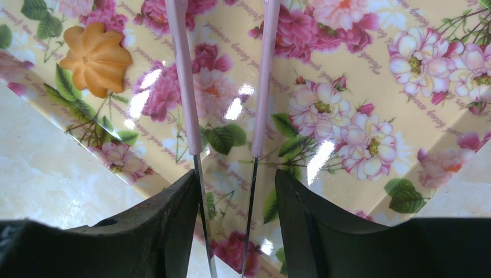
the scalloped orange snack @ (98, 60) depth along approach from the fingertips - 54 millimeters
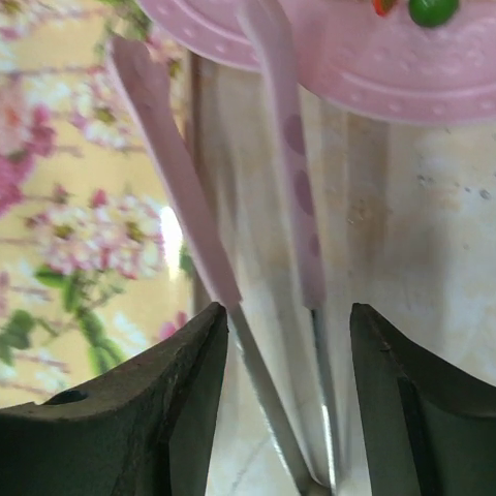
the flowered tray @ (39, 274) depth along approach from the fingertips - 47 millimeters
